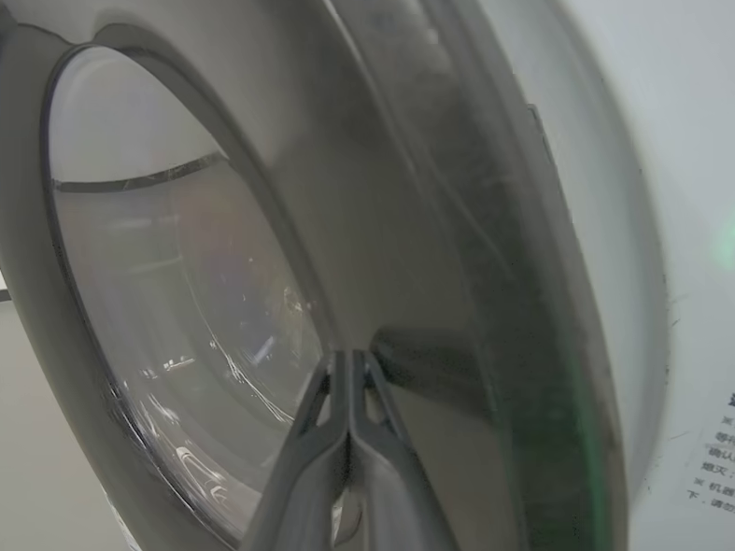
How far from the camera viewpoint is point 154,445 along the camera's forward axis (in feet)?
1.098

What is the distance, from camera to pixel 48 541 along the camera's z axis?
0.585m

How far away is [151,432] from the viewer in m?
0.336

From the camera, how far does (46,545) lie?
1.892 ft

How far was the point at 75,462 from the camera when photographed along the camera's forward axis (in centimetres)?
70.6

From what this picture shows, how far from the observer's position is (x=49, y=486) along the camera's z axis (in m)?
0.669

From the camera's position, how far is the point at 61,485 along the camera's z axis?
670mm

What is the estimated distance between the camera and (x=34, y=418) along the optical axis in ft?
2.640
